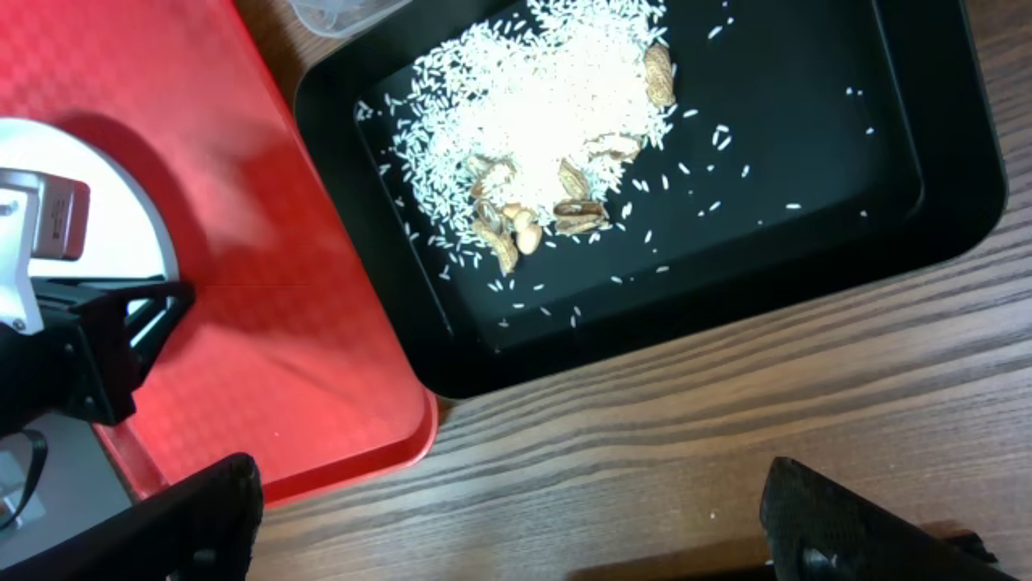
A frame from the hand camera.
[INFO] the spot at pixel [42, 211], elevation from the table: 93 millimetres
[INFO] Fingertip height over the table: 197 millimetres
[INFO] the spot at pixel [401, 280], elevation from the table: 16 millimetres
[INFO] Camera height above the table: 273 millimetres
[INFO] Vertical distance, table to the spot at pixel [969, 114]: 32 millimetres
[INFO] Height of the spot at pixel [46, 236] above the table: 94 millimetres
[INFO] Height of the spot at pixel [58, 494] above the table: 37 millimetres
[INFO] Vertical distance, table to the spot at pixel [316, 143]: 28 millimetres
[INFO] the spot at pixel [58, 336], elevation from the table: 104 millimetres
